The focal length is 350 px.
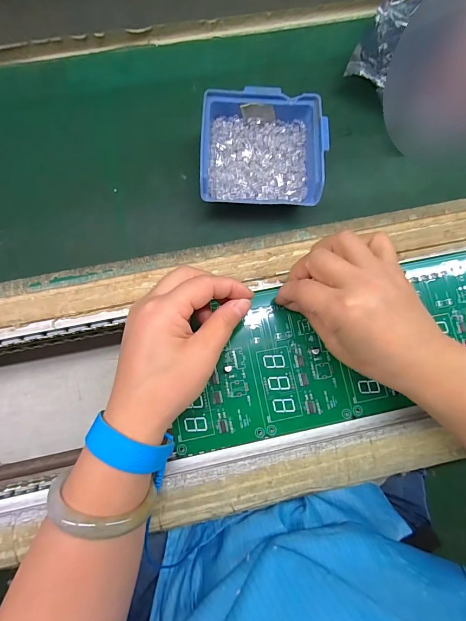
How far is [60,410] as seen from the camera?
392 millimetres

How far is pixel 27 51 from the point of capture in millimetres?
342

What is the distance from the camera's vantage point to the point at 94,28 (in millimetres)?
337

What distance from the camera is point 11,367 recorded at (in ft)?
1.30

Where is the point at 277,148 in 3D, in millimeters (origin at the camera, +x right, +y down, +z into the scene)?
(40, -148, 316)

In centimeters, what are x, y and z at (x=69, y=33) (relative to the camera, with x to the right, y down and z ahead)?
(-16.0, -27.0, 33.6)

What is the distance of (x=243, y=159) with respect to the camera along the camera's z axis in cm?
31.4

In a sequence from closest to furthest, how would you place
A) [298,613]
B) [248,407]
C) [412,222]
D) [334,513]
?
[298,613] → [248,407] → [412,222] → [334,513]

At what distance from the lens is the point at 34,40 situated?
0.33m

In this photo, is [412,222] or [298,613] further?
[412,222]

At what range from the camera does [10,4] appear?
0.30 metres

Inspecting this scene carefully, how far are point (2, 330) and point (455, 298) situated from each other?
1.326 ft

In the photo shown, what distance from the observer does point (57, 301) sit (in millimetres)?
293

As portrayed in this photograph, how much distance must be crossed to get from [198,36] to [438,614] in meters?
0.54

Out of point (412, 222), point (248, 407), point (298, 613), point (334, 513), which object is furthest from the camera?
point (334, 513)

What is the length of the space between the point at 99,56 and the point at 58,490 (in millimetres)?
404

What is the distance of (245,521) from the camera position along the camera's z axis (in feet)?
1.19

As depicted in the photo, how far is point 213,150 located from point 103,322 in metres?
0.18

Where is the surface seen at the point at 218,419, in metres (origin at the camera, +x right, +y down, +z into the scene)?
(-0.012, 0.091, 0.289)

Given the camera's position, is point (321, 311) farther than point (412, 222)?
No

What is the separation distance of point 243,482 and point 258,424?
1.81 inches

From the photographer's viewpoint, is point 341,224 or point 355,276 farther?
point 341,224

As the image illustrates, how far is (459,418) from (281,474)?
13.5 centimetres
